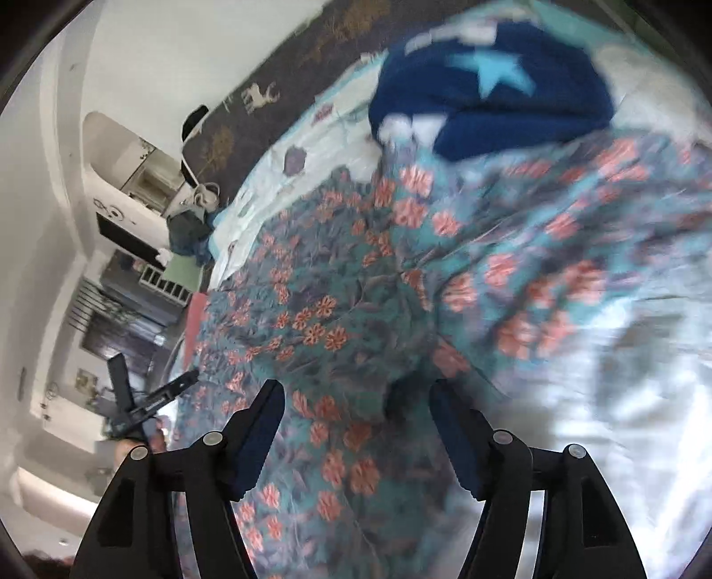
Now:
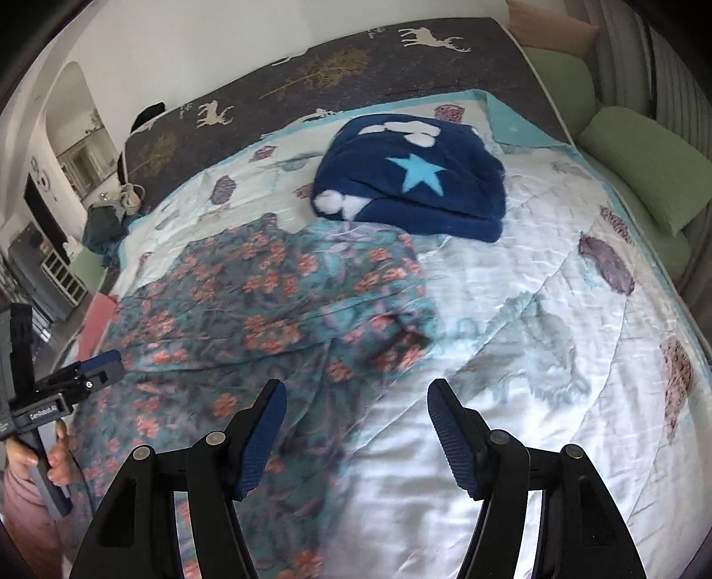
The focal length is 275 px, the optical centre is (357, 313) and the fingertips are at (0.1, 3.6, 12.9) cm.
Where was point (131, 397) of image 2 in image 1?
[221, 399]
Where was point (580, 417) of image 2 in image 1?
out of view
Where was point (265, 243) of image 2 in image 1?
[340, 201]
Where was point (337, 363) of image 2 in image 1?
[445, 346]
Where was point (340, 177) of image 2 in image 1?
[399, 98]
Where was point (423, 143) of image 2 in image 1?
[484, 40]
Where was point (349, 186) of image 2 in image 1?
[412, 103]
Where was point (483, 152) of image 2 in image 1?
[554, 41]
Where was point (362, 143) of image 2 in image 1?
[412, 58]
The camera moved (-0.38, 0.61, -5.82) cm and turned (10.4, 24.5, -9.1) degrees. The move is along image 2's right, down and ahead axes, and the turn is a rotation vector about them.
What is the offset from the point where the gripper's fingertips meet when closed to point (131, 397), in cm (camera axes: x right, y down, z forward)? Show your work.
Same point in image 1: (221, 399)
Lens distortion: too large to triangulate
Estimated depth ≈ 20.8 cm
Right of the camera ≈ -24.1 cm
Down from the camera ≈ 9.0 cm
Offset = (right, down, depth) − fingertips = (-24.1, 9.0, 20.8) − (0.1, 3.6, 12.9) = (-24.2, 5.4, 7.9) cm
If I closed now, would that point be between the fingertips? no
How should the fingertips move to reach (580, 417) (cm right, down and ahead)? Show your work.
Same point in image 1: out of view, so can't triangulate
Estimated depth ≈ 13.5 cm
Right of the camera ≈ 15.6 cm
Down from the camera ≈ 7.3 cm
Offset = (right, down, depth) − fingertips = (15.6, 7.3, 13.5) − (0.1, 3.6, 12.9) = (15.5, 3.7, 0.6) cm
If I closed now, would that point be between the fingertips? no
